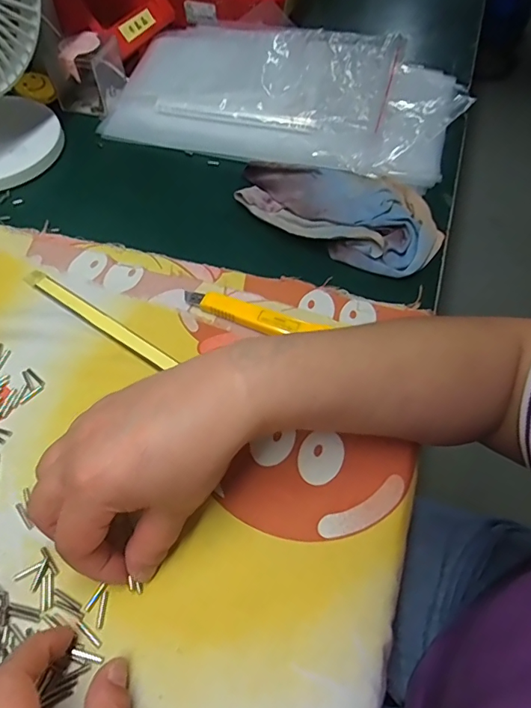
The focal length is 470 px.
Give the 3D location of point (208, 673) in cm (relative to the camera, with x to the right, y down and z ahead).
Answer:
(-2.8, 15.8, 23.3)

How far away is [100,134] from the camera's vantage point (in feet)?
1.557

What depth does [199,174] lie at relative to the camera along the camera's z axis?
0.450 m

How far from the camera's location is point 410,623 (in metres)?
0.464

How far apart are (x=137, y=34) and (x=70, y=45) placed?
101mm

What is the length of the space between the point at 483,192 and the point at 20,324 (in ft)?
5.125

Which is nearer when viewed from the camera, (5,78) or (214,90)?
(5,78)

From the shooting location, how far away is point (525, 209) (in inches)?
57.54

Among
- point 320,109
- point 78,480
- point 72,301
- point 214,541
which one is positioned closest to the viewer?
point 78,480

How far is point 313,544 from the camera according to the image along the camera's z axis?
0.875 ft

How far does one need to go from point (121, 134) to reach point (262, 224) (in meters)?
0.193

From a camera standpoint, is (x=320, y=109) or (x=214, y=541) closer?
(x=214, y=541)

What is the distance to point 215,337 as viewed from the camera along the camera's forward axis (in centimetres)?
34.2

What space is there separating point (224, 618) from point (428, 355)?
0.594ft

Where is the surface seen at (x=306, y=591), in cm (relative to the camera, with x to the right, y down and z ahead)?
(2.2, 12.8, 25.4)

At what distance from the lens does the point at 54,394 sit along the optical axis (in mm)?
318

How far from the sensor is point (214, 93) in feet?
1.555

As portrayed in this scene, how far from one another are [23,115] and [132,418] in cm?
39.4

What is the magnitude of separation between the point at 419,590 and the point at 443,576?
28 mm

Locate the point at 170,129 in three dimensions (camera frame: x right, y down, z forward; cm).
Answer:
(-9.6, -22.6, 47.5)

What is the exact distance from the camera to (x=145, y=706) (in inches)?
8.95

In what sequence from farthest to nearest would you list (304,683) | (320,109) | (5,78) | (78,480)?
(320,109), (5,78), (304,683), (78,480)

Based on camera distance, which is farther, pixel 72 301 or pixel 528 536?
pixel 528 536
